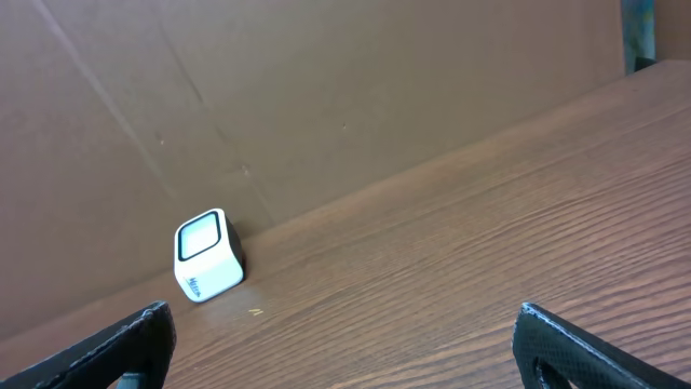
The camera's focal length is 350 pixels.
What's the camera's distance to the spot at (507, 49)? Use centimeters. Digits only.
56.7
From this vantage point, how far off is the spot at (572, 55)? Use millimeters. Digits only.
575
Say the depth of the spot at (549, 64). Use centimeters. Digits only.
57.9
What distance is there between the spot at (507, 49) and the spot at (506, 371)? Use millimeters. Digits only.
503
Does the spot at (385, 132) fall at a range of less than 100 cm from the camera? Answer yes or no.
Yes
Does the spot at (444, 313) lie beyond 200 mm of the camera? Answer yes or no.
Yes
